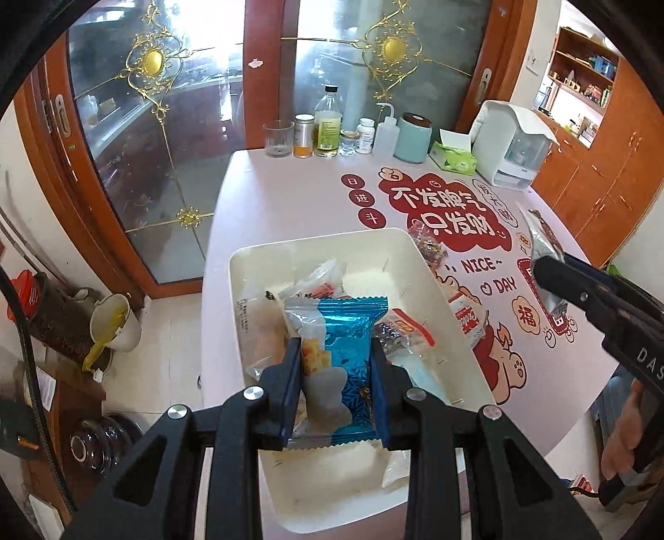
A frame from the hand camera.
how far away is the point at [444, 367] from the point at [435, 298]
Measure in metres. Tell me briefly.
Somewhere around 0.093 m.
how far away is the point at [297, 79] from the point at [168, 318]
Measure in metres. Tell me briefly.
Somewhere around 1.142 m.
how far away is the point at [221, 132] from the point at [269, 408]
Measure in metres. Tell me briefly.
Somewhere around 0.772 m.
